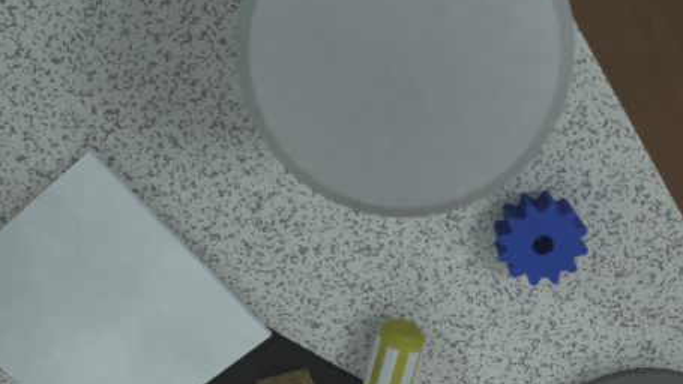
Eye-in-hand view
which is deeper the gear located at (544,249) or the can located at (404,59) My answer is the gear.
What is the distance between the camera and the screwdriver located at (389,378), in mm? 266 millimeters from the camera.
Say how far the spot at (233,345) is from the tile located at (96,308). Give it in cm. Roughly 6.0 centimeters in a straight line.
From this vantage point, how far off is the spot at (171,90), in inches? Around 10.1 inches.
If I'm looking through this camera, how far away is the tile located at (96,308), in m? The tile located at (96,308) sits about 0.288 meters away.
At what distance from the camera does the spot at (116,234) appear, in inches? Maybe 10.8 inches.
